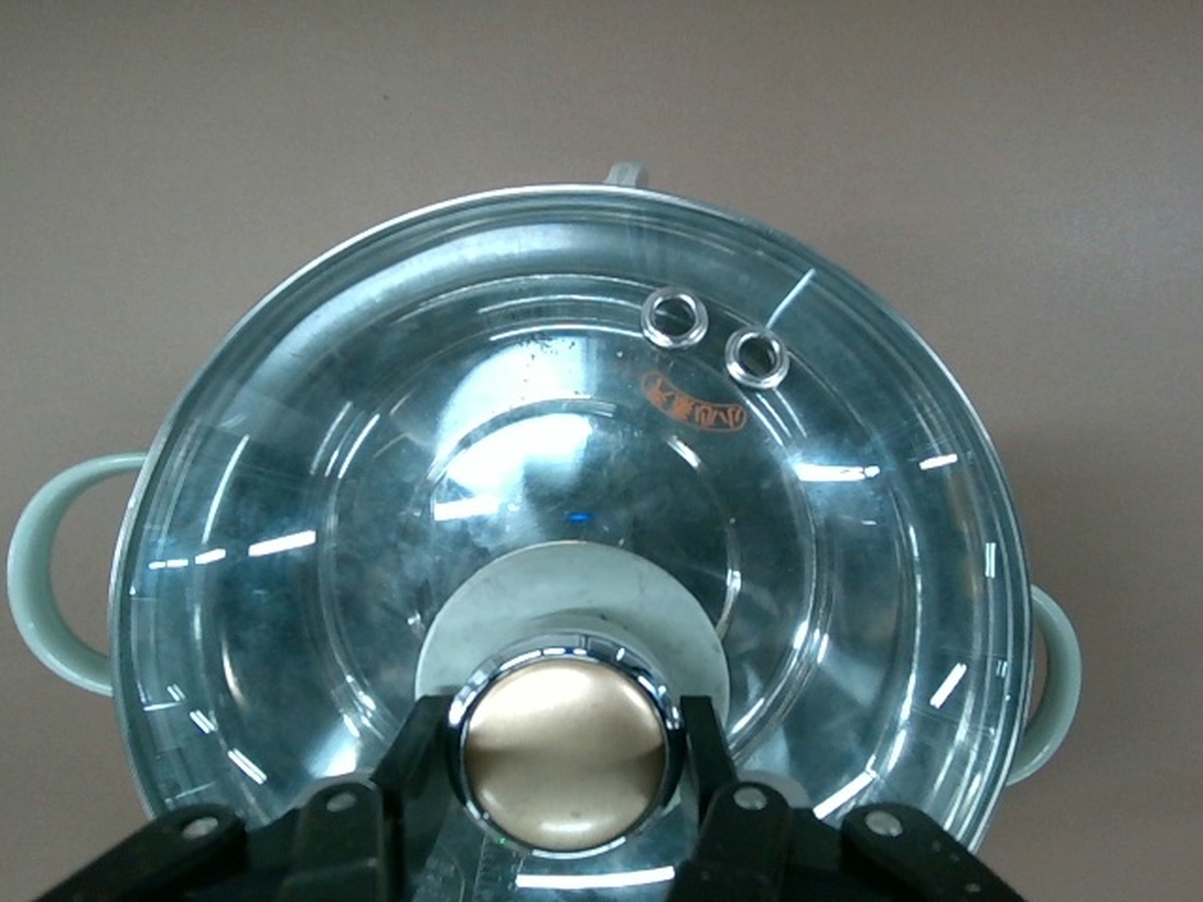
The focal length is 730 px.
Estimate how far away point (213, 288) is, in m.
0.315
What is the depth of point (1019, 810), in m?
0.348
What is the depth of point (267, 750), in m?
0.199
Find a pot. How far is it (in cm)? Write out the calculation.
Location: (587, 431)
Edges: (21, 630), (1003, 474)
Span in pixels = √((1003 - 21)² + (630 - 474)²) = 994 px
Real span ≈ 26.0 cm
Depth = focal length · real span / span in pixels = 730 · 26.0 / 994 = 19.1 cm
